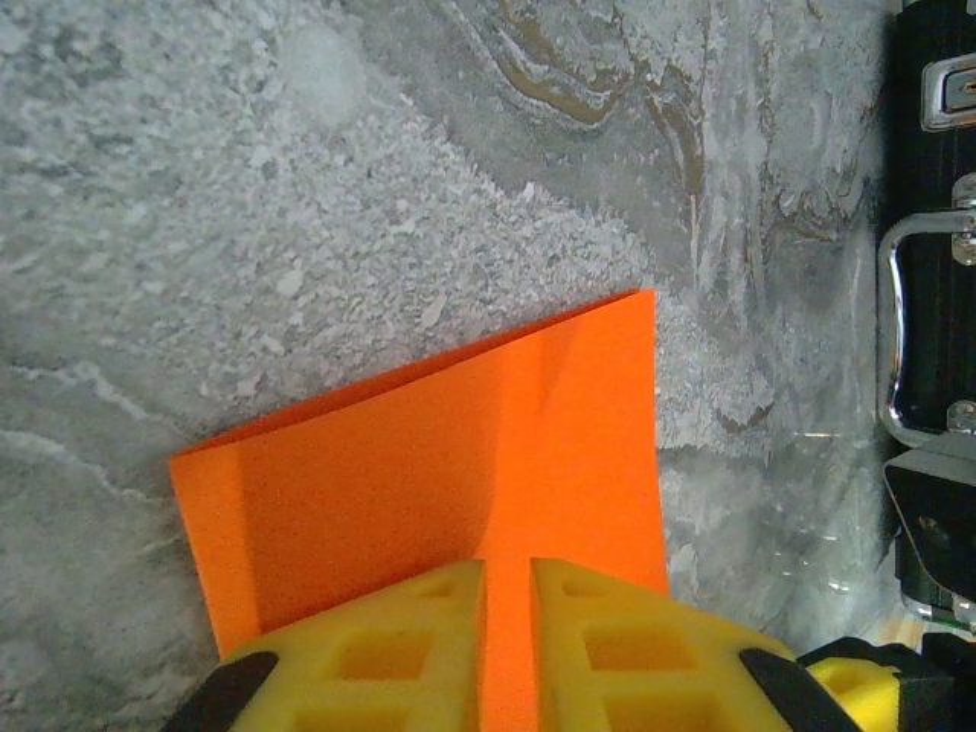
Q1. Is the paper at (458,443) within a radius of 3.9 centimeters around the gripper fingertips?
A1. yes

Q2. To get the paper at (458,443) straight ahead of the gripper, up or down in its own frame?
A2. up

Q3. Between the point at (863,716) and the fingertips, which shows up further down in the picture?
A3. the point at (863,716)

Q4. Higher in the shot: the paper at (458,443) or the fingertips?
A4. the paper at (458,443)

